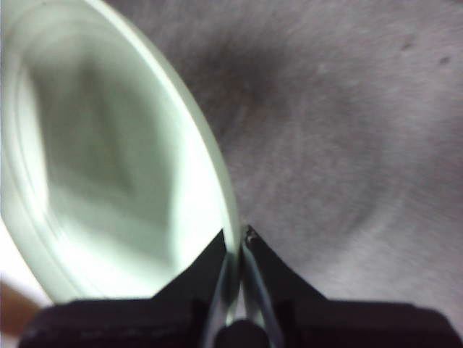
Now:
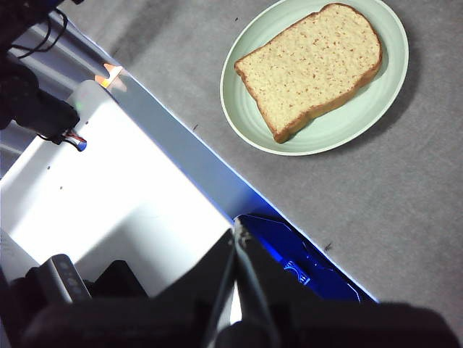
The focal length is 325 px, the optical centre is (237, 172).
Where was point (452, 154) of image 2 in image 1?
[390, 233]
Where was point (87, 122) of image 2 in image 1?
out of view
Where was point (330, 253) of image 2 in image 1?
out of view
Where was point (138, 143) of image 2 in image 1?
out of view
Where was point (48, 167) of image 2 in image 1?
out of view
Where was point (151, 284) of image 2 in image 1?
out of view
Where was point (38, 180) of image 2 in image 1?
out of view
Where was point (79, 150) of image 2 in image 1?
out of view
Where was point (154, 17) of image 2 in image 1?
out of view
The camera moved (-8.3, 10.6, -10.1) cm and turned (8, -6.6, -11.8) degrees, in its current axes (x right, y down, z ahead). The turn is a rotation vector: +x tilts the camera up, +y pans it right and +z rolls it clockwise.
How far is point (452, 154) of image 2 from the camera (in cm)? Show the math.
Match in image 1: (390, 233)
Lens distortion: small
Without the rotation = (390, 233) rotated by (-8, 6.6, 11.8) degrees = (424, 325)
Parallax in y = 325 - 154 = 171 px
Pixels from centre = 325 - 172 = 153 px
Depth = (focal length * move down - pixels from centre * move ahead) / parallax = (325 * 10.6 - 153 * (-10.1)) / 171 = (3445 - (-1545.3)) / 171 = 4990.3 / 171 = 29.2 cm
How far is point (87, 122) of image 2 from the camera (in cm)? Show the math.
Match in image 1: out of view, so can't triangulate
Estimated depth ~ 50.3 cm
